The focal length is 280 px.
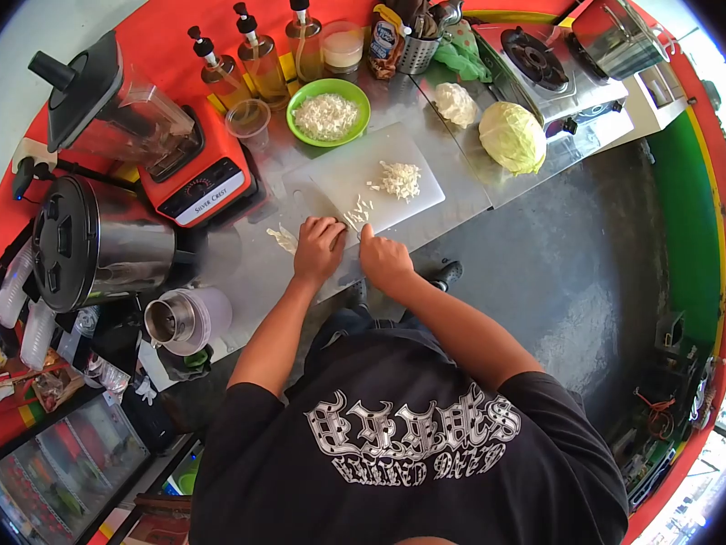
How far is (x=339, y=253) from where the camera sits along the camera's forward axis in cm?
54.8

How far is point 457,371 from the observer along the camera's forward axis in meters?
0.38

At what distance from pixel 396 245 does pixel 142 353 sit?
734 mm

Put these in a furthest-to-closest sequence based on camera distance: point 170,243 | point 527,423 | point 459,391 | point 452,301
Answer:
1. point 170,243
2. point 452,301
3. point 459,391
4. point 527,423

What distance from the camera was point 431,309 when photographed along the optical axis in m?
0.41

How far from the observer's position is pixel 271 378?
38.8 cm

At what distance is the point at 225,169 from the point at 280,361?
350mm

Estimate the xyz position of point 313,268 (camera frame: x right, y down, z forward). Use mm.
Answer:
(-91, -7, 508)

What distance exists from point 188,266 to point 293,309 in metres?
0.30

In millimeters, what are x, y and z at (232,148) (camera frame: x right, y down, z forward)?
(-243, -236, 446)

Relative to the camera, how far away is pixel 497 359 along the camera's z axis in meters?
0.33

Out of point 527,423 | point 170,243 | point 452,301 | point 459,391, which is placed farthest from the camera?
point 170,243

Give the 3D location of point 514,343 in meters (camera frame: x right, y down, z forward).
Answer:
(0.212, 0.098, 0.337)

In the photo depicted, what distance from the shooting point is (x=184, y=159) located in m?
0.38

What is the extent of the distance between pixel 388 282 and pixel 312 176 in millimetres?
286

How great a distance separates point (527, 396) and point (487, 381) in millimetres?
83

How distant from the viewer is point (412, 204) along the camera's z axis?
0.58 meters

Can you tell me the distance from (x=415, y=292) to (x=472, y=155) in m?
0.41

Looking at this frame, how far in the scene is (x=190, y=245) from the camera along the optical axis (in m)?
0.56

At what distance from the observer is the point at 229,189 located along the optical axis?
18.79 inches

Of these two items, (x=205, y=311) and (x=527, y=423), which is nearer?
(x=527, y=423)

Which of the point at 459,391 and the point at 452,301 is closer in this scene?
the point at 459,391

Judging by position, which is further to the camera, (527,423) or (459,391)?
(459,391)
